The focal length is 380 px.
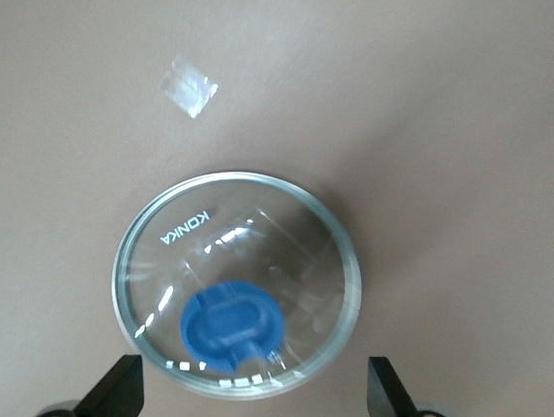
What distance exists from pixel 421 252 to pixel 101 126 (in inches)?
9.02

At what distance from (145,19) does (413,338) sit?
0.28 m

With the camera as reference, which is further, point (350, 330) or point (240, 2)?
point (350, 330)

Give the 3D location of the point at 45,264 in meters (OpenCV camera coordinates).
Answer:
(-0.161, 0.039, 0.265)

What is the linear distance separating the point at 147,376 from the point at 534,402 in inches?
11.99

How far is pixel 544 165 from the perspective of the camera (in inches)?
9.91

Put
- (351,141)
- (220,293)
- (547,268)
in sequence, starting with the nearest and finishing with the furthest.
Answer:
1. (220,293)
2. (351,141)
3. (547,268)

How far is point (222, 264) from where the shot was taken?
0.869ft

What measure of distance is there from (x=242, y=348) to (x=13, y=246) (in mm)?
174

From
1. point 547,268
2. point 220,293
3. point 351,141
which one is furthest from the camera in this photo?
point 547,268

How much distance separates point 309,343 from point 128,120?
19.8 cm

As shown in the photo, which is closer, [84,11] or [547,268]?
[84,11]

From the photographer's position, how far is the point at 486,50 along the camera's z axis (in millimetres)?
236

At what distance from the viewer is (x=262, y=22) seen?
0.759ft

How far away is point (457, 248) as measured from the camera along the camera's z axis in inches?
10.41

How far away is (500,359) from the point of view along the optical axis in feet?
0.93

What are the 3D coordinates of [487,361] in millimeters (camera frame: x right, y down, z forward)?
(161, 117, 285)

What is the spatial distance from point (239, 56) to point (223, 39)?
0.01 m

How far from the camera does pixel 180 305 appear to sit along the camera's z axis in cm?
27.2

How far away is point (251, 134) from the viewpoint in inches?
9.69

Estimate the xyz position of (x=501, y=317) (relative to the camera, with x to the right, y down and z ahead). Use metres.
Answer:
(0.166, 0.081, 0.276)

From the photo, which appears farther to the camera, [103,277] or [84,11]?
[103,277]

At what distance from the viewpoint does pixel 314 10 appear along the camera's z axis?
0.23 metres
